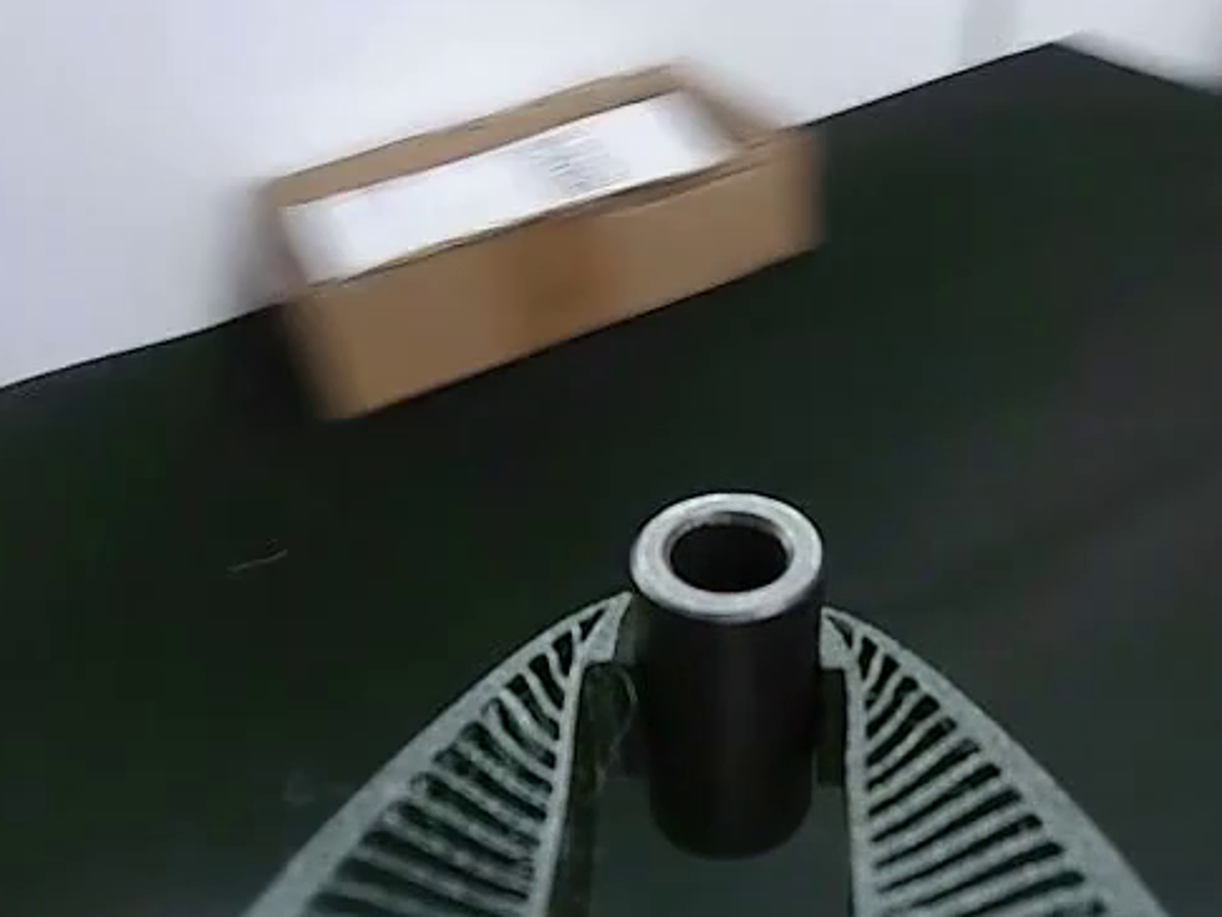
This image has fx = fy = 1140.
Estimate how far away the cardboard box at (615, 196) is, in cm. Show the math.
Actual size ≈ 20.4 cm
Opposite edges: (285, 307), (804, 134)
Size in the image = √((804 - 285)² + (307 - 134)²) = 547 px
Depth = focal length · actual size / size in the image = 1140 · 20.4 / 547 = 42.5 cm
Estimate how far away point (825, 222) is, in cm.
49.6
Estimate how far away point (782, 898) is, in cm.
24.0
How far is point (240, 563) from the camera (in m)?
0.35
